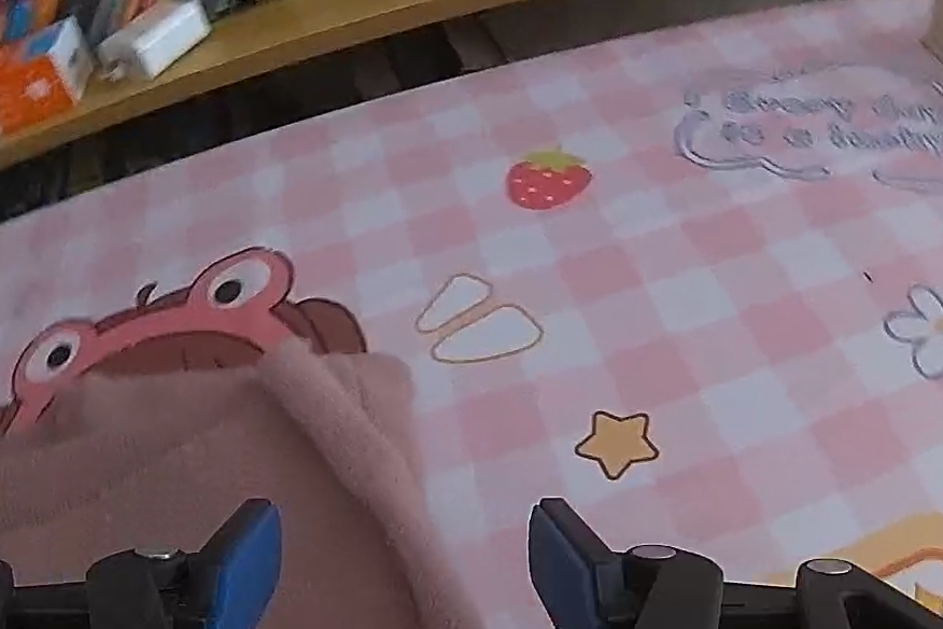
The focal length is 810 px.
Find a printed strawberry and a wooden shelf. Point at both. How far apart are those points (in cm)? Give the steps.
Printed strawberry: pixel (545, 179), depth ≈ 34.8 cm
Wooden shelf: pixel (424, 7), depth ≈ 42.5 cm
Offset in the image plane ≈ 12.4 cm
Depth offset = 42.5 − 34.8 = 7.7 cm
Distance = √(offset in the image plane² + depth offset²) = √(12.4² + 7.7²) = 14.6 cm
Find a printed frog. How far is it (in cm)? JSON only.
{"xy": [166, 330], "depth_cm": 34.4}
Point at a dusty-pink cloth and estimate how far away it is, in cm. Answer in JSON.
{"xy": [166, 502], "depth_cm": 24.7}
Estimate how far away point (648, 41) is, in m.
0.409
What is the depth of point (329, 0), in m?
0.454
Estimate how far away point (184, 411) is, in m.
0.275
